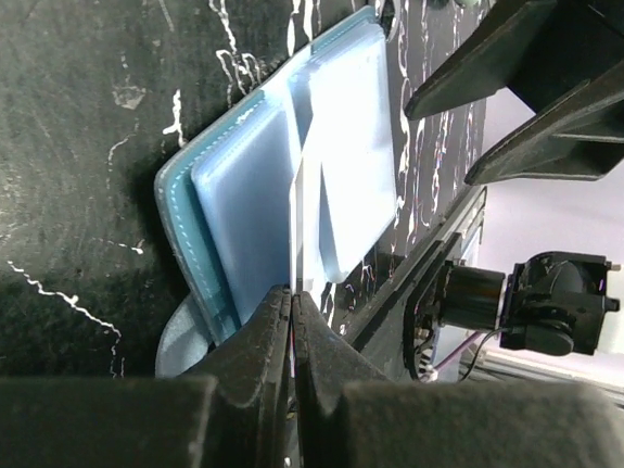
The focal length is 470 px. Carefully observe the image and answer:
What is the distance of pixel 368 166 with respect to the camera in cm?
21.4

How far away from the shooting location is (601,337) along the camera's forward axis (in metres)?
0.392

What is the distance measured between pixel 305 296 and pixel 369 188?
0.322ft

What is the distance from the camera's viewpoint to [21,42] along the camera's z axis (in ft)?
0.286

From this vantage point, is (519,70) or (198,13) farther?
(519,70)

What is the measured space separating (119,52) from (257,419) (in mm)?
91

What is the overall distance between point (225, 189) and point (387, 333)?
260mm

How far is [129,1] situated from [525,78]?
209 mm

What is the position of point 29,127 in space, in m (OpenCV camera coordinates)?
(-0.056, -0.021, 0.091)

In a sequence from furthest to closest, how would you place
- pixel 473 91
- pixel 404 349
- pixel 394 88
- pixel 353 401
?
1. pixel 404 349
2. pixel 394 88
3. pixel 473 91
4. pixel 353 401

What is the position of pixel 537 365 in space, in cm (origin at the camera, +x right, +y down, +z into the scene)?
(35.4, 20.6, 73.9)

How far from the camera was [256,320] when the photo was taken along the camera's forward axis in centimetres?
11.1

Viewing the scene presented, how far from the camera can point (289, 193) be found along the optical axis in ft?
0.534

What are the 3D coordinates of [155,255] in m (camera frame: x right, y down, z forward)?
(-0.043, 0.006, 0.127)

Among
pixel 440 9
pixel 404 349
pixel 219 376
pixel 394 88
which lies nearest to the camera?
pixel 219 376

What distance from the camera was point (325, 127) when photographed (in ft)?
0.587

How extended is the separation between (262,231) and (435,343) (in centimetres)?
37.2

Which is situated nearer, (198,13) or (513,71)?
(198,13)

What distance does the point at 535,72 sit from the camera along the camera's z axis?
24.2 cm

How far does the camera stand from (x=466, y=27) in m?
0.453

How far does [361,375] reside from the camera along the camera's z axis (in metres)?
0.081

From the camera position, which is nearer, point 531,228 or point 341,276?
point 341,276

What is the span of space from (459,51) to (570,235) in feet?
1.875
